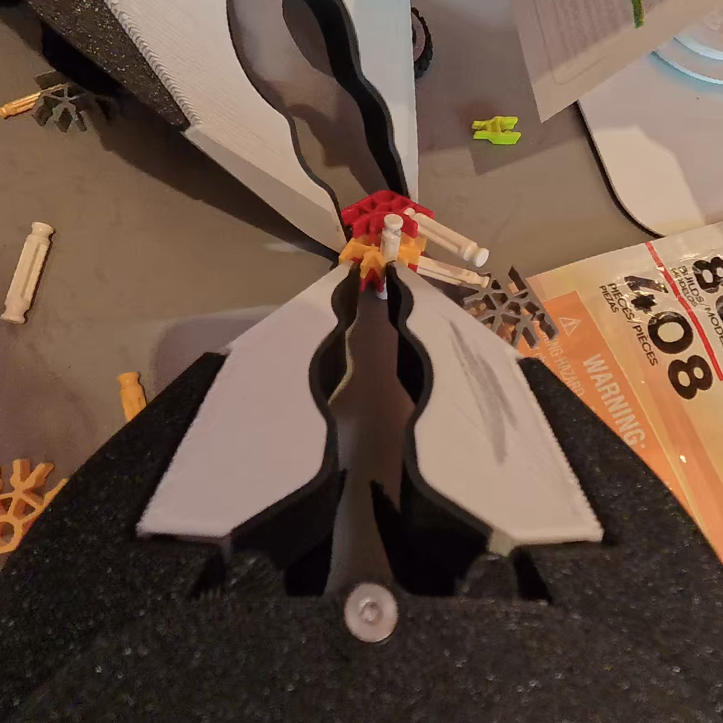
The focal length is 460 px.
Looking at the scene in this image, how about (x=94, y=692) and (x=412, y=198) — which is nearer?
(x=94, y=692)

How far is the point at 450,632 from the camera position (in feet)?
0.173

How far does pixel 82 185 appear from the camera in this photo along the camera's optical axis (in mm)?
159

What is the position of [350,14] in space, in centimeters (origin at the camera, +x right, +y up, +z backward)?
(-0.3, 9.3, -11.4)

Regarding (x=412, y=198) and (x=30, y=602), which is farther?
(x=412, y=198)

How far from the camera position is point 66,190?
0.158m

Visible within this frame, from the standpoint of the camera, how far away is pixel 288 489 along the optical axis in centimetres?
7.1

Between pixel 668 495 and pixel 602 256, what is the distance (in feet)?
0.419

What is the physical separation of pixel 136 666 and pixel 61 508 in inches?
1.14

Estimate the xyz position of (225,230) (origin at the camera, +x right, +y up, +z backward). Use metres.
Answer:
(-0.048, 0.048, -0.163)

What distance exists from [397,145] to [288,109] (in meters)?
0.064

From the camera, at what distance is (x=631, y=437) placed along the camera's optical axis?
5.99 inches

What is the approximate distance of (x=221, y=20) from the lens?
0.103 m

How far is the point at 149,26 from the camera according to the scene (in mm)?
98

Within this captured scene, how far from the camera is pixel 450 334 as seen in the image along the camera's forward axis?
101mm

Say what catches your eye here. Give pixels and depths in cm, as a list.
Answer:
- grey snowflake connector (510, 311): 16.1 cm
- yellow-orange connector (370, 260): 14.6 cm
- printed toy bag (660, 452): 15.3 cm

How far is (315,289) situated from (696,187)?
184 mm
